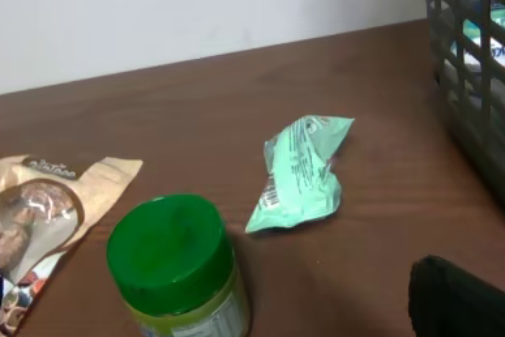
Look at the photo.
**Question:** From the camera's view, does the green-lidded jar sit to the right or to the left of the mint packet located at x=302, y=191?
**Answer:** Left.

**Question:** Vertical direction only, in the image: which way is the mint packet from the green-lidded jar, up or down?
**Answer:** Up.

